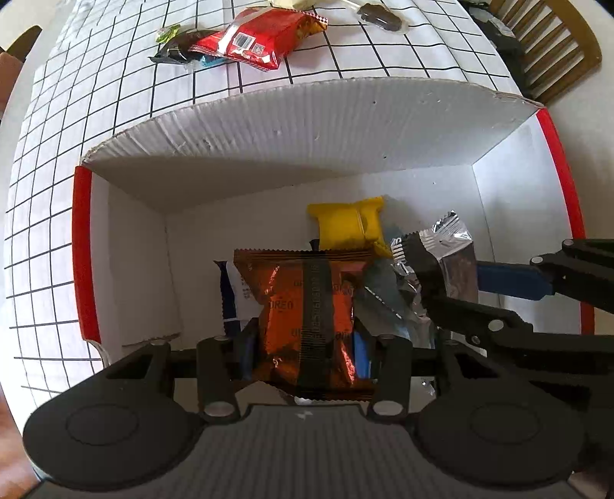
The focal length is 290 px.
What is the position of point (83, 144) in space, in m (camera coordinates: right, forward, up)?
(-0.241, 0.229, 0.123)

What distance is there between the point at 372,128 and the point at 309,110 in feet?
0.14

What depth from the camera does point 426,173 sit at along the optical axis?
0.706 feet

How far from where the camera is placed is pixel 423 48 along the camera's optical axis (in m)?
0.24

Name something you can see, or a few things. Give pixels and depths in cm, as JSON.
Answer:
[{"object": "shared white box", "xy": [292, 127], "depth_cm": 14.3}, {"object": "yellow packet", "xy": [349, 227], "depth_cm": 18.6}, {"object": "orange snack packet", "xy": [307, 315], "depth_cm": 12.5}]

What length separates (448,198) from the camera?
0.21m

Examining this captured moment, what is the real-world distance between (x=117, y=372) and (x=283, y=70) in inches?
10.67

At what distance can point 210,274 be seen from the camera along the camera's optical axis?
0.692 ft

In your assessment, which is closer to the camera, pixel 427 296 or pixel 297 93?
pixel 297 93

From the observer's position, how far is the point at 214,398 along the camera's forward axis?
63 millimetres

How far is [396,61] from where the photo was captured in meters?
0.23

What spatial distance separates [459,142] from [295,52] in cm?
18.3

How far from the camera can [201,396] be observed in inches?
2.49

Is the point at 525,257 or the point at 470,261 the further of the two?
the point at 525,257

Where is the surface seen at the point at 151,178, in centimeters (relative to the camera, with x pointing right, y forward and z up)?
(-9.4, 15.6, 4.8)

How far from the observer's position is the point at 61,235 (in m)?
0.22

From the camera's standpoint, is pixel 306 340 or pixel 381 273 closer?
pixel 306 340

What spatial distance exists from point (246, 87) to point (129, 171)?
0.490ft
